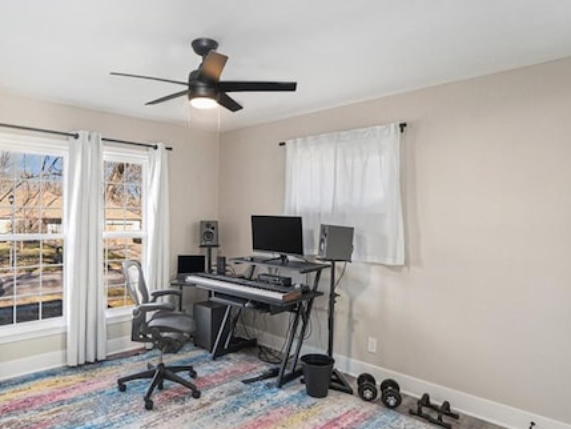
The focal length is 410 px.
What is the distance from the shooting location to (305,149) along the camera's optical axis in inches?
160

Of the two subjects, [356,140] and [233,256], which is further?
[233,256]

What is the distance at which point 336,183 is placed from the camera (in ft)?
12.6

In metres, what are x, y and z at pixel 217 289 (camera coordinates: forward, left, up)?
(3.75, 0.63, -0.70)

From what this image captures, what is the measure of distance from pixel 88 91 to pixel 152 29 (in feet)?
4.50

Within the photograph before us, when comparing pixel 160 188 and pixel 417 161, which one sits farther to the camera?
pixel 160 188

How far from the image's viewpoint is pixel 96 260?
369 cm

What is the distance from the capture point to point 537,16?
7.57 feet

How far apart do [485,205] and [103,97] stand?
3147 millimetres

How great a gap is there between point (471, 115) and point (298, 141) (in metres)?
1.51

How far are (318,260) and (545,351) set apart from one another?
1758 mm

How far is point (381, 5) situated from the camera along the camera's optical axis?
7.03 ft

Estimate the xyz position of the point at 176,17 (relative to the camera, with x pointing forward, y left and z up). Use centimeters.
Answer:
(215, 57, 101)

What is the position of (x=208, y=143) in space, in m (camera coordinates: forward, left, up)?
(4.91, 0.93, 0.84)

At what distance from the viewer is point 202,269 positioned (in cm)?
452

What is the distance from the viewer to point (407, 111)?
3505 mm

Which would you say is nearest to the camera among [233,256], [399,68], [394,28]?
[394,28]

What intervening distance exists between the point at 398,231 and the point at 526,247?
0.86 meters

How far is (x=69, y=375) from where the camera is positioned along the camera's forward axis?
3331mm

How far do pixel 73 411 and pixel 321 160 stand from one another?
290 cm

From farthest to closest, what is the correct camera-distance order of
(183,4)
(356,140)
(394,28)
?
(356,140) > (394,28) > (183,4)

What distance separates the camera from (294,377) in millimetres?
3500

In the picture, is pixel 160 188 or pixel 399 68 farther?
pixel 160 188
